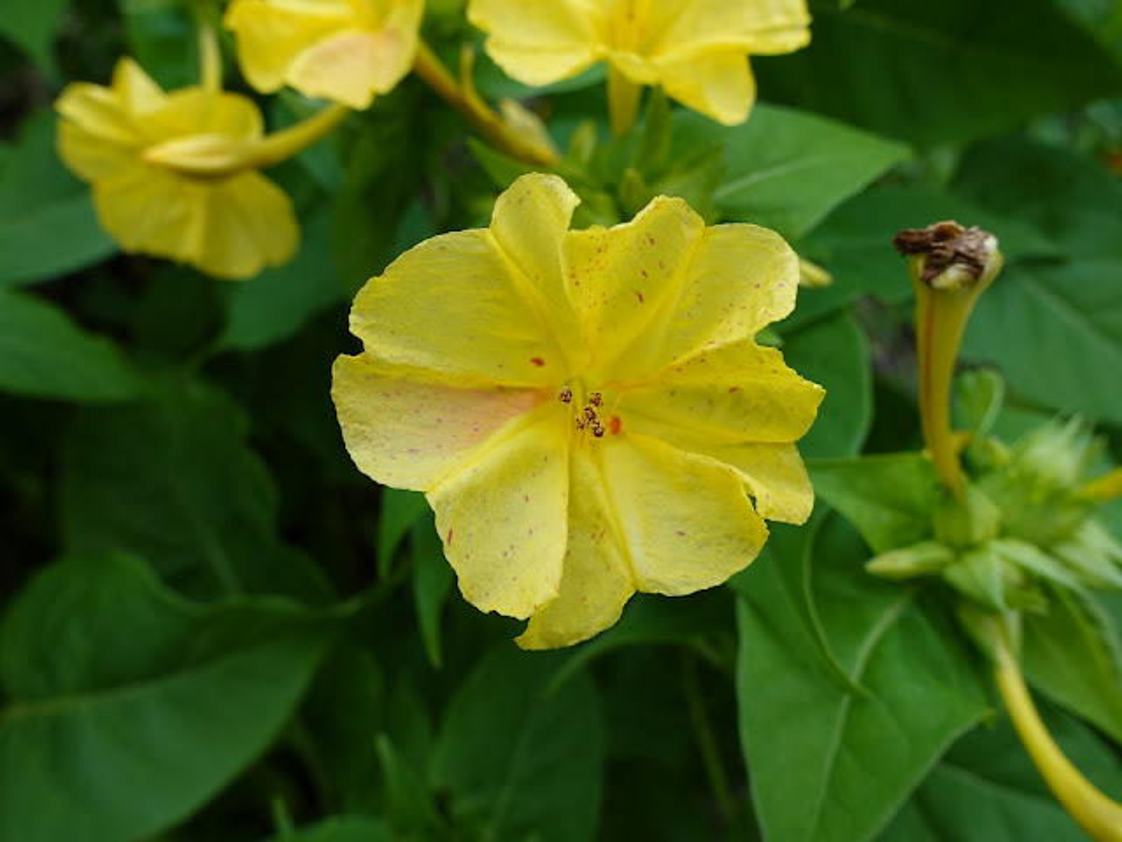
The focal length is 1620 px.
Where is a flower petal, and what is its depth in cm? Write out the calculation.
Position in the image: (458, 316)
Opposite edges: (365, 286), (563, 353)
Size in the image = √((563 − 365)² + (353 − 286)²) = 209 px
True size ≈ 1.3 cm
Depth = focal length × true size ÷ size in the image = 1620 × 1.3 ÷ 209 = 10.1 cm
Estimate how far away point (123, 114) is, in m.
0.14
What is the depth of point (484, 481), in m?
0.10
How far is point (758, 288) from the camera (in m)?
0.10
